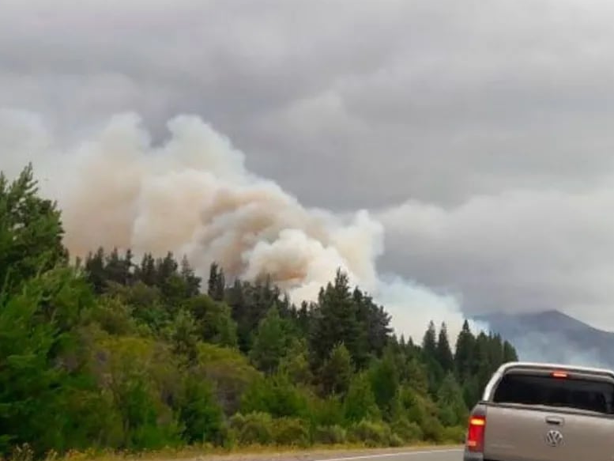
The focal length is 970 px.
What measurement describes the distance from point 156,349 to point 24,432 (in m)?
46.4

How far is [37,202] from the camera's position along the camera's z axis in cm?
3588

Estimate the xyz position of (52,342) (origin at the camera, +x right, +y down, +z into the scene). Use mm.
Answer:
(-7863, 3468, 29903)

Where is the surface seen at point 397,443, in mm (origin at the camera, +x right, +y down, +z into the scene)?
(4871, 11402, 52335)

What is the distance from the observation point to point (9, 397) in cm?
2751

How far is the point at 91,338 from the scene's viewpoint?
156ft

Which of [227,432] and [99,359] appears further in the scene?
[99,359]

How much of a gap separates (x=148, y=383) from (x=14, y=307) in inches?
595

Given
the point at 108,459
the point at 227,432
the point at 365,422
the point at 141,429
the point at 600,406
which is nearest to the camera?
the point at 600,406

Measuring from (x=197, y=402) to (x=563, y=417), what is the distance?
32.9m

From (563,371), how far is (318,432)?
34.0 meters

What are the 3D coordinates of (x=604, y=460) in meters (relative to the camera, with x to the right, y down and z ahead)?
(3.25, 2.51, 10.71)

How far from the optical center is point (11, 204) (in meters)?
34.2

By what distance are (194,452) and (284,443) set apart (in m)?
15.4

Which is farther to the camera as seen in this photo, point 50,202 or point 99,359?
point 99,359

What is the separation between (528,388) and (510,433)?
2425 millimetres

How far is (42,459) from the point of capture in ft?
83.5

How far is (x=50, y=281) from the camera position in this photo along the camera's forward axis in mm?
31990

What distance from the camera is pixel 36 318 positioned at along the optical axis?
1248 inches

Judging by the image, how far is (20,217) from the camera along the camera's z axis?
114 ft

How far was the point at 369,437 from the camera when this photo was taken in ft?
163

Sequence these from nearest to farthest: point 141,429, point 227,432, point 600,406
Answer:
point 600,406, point 141,429, point 227,432

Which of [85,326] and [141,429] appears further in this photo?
[85,326]
